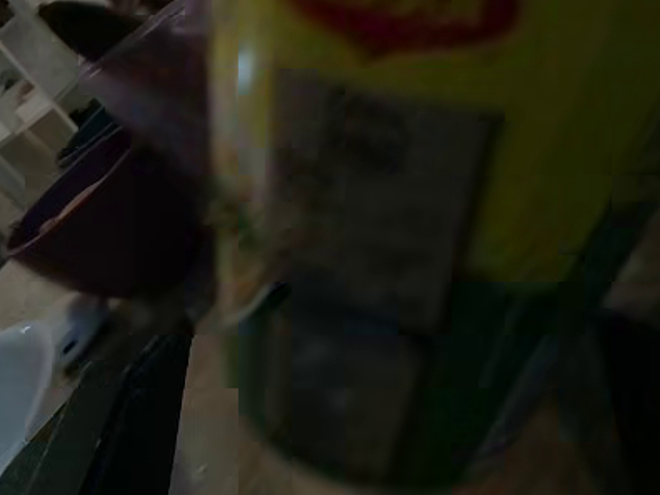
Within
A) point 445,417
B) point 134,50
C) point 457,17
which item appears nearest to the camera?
point 457,17

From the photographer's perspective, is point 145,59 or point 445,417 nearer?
point 445,417

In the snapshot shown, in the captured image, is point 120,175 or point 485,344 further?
point 120,175

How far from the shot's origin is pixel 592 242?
8.1 cm

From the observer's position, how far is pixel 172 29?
0.26 meters

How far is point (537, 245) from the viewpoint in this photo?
79 millimetres

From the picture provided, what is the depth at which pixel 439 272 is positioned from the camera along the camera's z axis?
8.2 cm

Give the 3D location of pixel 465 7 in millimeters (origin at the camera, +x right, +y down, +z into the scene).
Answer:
(14, -24, 67)

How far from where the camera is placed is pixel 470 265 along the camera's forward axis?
80 millimetres

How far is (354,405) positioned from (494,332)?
2.6 centimetres

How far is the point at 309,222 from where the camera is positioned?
8.1 cm

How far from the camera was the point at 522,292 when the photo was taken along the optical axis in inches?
3.32

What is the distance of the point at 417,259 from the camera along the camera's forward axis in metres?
0.08

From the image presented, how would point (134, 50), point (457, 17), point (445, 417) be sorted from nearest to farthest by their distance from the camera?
point (457, 17), point (445, 417), point (134, 50)

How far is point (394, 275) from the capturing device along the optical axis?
0.270 ft

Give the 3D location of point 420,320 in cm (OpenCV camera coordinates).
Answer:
(1.1, 0.9, 8.4)

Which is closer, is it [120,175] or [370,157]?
[370,157]

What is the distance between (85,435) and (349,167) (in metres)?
0.04

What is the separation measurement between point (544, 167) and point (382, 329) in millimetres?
29

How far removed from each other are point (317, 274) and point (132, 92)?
23.2 cm

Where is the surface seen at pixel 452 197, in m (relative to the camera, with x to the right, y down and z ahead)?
(0.014, -0.005, 0.075)

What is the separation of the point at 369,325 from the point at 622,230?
3.4 centimetres
